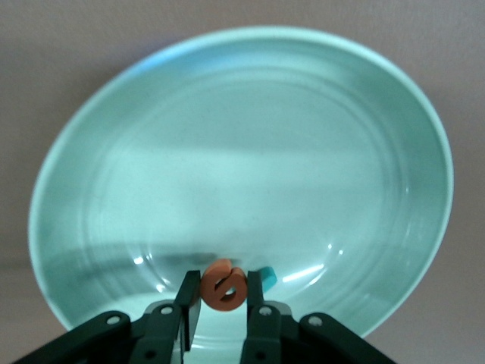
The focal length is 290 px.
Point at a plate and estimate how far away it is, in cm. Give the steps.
Location: (242, 152)
Edge pixels: (40, 175), (452, 185)
Apparent size = sqrt((452 - 40)^2 + (185 - 175)^2) = 412 px
Real size: about 18.2 cm
Distance from the camera = focal length * real size / apparent size = 290 * 18.2 / 412 = 12.8 cm
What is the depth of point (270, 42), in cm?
10.9
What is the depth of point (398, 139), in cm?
14.0
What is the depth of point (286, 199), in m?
0.155
